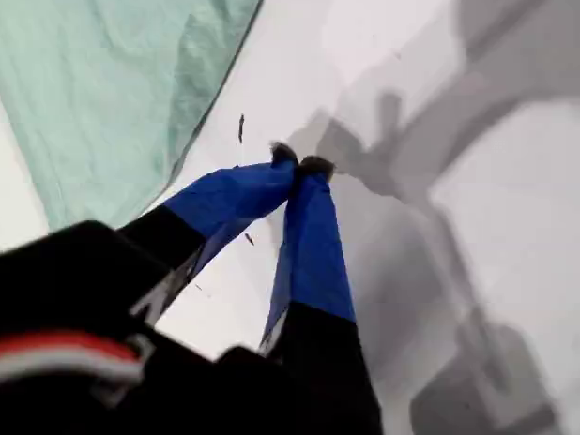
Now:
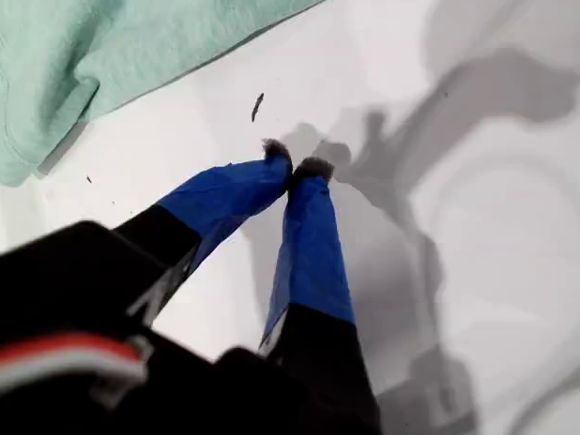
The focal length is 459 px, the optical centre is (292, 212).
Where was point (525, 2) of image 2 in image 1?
out of view
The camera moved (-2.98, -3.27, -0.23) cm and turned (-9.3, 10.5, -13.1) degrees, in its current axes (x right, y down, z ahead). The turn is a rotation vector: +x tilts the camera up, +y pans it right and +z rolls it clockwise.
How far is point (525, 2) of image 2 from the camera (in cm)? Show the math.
Match in image 1: out of view, so can't triangulate
Depth ≈ 13.7 cm
